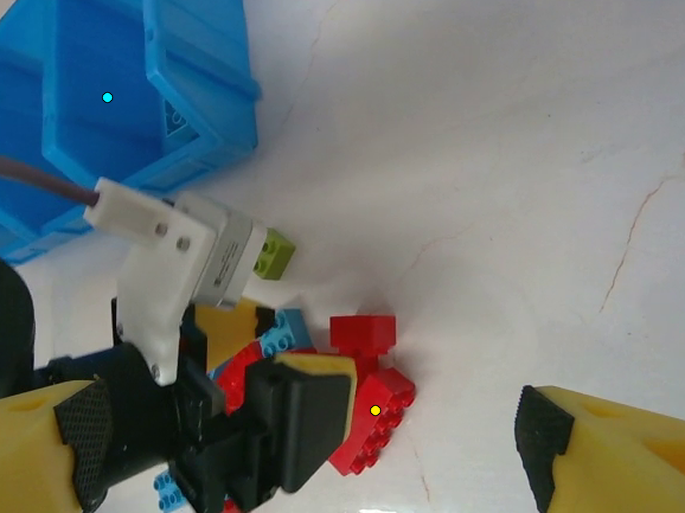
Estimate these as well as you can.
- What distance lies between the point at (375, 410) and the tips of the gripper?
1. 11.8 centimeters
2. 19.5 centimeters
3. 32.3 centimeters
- 2
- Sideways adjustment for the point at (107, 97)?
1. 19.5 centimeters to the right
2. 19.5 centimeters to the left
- 2
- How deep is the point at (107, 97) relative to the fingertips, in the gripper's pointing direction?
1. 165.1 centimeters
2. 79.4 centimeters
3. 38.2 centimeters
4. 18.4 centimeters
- 3
